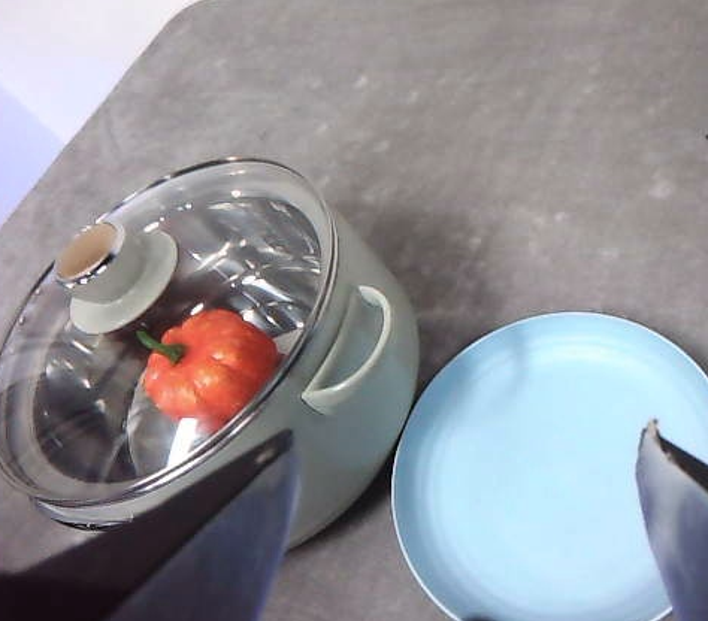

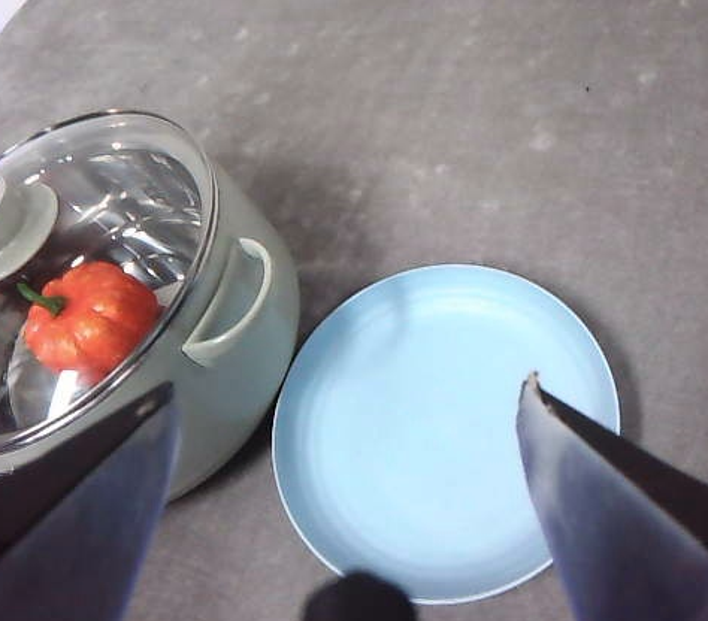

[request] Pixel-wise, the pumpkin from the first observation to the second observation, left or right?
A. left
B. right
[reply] A
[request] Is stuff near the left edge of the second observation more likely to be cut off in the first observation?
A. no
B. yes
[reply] A
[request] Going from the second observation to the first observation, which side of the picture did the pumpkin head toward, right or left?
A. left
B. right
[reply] B
